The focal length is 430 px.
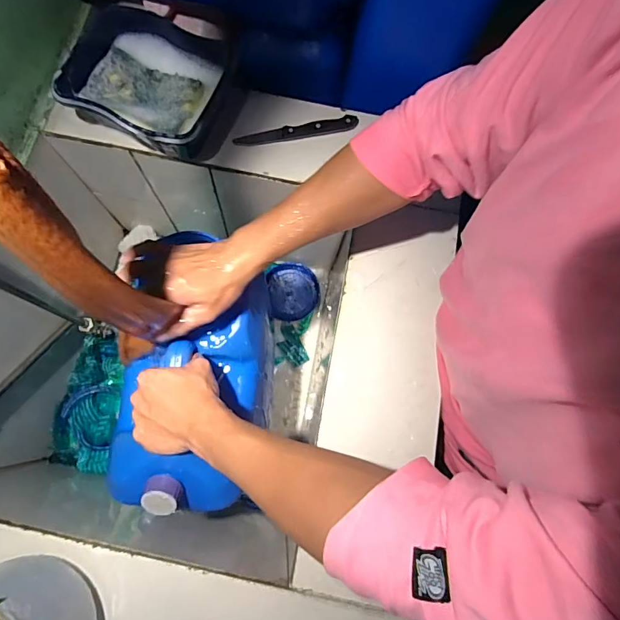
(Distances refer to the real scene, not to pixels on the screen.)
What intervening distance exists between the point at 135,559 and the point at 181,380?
8.45 inches

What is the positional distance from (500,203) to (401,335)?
10.01 inches

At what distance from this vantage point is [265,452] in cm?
34.6

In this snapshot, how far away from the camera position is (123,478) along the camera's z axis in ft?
1.53

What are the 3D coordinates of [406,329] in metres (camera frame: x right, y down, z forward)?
(0.126, 0.025, 0.566)

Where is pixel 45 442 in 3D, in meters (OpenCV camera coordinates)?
(-0.499, 0.249, 0.793)

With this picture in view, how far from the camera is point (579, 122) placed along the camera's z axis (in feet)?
0.81

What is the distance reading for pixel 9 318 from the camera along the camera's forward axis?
1.931ft

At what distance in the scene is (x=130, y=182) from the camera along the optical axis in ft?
2.56

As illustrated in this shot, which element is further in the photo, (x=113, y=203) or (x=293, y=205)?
(x=113, y=203)

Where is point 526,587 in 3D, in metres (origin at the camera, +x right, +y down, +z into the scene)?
(0.102, 0.131, 0.213)

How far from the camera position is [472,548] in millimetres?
231

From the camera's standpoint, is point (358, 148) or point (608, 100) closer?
point (608, 100)

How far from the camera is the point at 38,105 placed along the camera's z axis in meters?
0.60

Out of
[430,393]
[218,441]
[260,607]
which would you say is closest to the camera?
[218,441]

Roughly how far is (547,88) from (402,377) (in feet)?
1.19

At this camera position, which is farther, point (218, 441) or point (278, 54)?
point (278, 54)

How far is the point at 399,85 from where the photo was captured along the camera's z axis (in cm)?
68.1

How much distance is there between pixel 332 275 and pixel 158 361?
19.96 inches

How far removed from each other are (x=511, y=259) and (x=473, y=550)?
19.7cm

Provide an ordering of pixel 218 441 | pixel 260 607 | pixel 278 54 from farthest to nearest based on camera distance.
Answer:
pixel 278 54 → pixel 260 607 → pixel 218 441

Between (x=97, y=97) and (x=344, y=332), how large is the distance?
45.4 cm

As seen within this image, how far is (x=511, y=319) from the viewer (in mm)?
320
